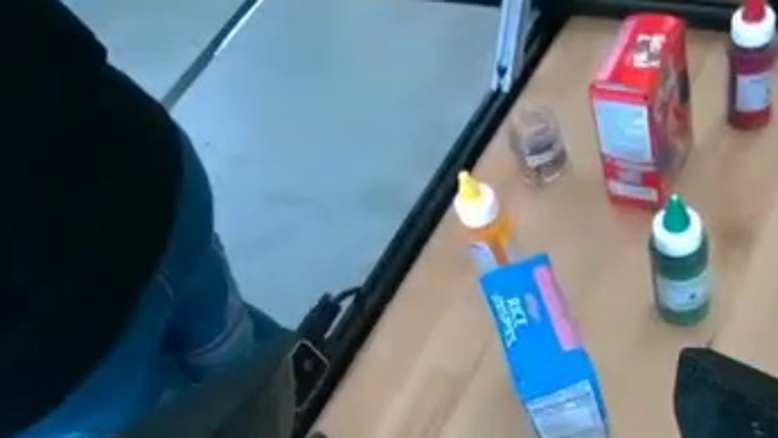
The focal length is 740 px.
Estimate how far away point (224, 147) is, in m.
2.156
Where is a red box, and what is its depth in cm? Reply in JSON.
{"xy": [639, 86], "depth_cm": 45.6}
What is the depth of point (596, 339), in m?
0.506
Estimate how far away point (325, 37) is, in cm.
230.4
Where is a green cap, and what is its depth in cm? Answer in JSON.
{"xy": [679, 217], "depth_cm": 41.6}
